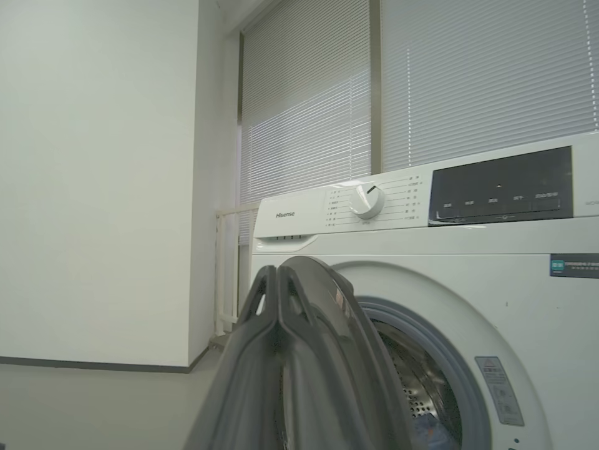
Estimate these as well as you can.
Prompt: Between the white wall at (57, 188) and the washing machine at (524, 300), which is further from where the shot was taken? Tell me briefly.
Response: It would be the white wall.

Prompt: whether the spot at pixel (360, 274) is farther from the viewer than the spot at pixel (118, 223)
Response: no

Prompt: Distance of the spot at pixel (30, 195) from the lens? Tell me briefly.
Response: Around 136cm.

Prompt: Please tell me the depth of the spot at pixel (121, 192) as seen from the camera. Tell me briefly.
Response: It's about 142cm away.

